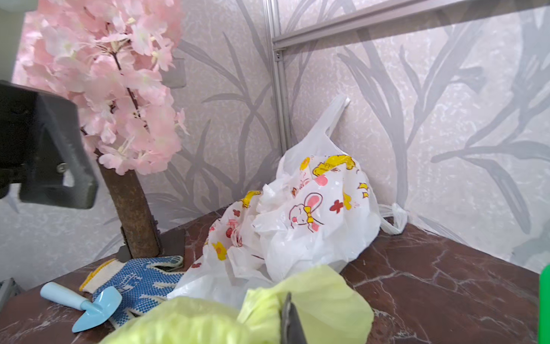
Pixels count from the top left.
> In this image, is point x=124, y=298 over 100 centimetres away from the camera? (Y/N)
N
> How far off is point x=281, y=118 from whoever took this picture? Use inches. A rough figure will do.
32 inches
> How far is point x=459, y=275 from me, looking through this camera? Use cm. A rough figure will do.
39 centimetres
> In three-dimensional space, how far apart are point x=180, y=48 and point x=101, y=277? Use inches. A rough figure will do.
20 inches
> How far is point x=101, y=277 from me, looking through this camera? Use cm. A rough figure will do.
49 centimetres
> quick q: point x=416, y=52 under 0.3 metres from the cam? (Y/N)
N
